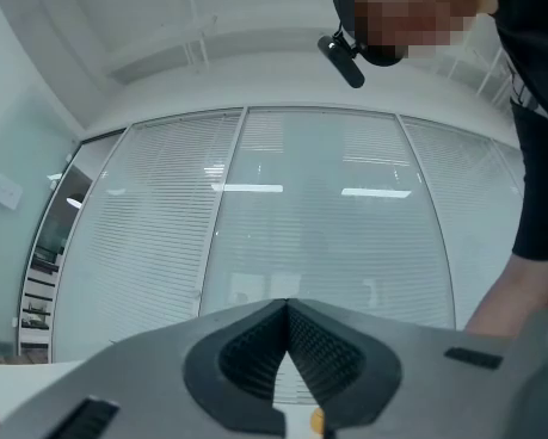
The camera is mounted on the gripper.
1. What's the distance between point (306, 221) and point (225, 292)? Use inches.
About 18.2 in
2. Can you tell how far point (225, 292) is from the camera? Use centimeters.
About 70.5 cm
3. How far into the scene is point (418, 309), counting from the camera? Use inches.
About 22.8 in
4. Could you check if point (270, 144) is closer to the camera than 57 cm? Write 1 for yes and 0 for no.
0
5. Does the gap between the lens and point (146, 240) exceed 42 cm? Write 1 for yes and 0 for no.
1
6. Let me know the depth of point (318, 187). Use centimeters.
About 86.0 cm
